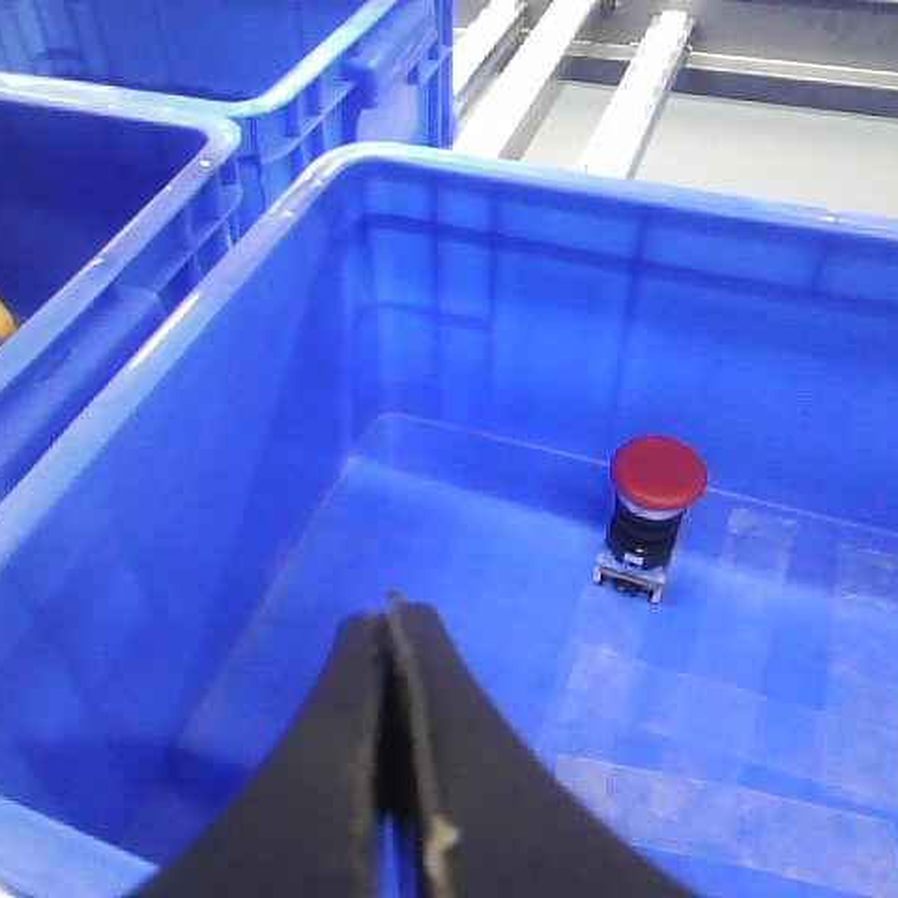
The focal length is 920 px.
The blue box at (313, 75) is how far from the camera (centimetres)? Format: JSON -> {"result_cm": 48.7}
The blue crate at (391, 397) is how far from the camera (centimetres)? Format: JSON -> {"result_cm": 51.3}
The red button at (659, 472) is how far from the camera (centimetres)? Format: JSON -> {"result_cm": 38.4}
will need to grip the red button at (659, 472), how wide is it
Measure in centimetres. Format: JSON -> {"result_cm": 3.7}
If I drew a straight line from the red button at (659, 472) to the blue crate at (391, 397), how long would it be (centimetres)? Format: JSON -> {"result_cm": 17.2}
